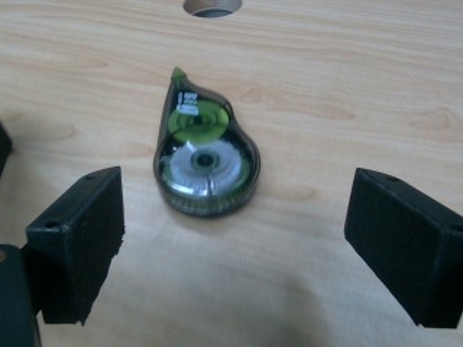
The correction tape — depth? -> 14.4 centimeters.
How wide does the correction tape measure? -> 5.1 centimeters.
